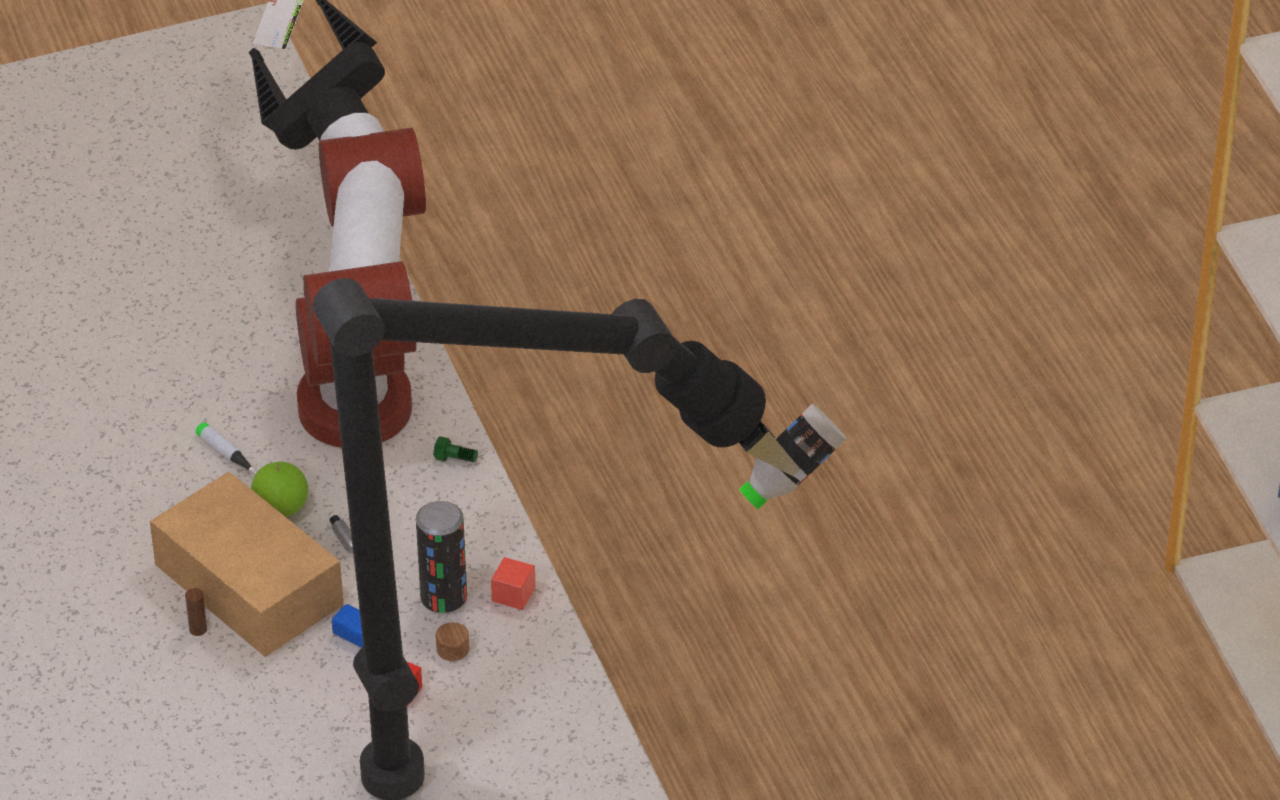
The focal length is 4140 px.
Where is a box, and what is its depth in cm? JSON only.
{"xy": [247, 563], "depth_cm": 460.8}
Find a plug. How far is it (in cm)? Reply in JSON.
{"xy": [342, 532], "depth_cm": 472.0}
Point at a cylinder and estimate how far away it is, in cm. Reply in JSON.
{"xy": [452, 641], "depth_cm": 458.6}
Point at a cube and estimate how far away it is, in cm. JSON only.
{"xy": [513, 583], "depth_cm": 463.2}
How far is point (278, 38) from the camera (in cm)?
504.8
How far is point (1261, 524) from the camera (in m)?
5.34
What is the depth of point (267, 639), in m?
4.59
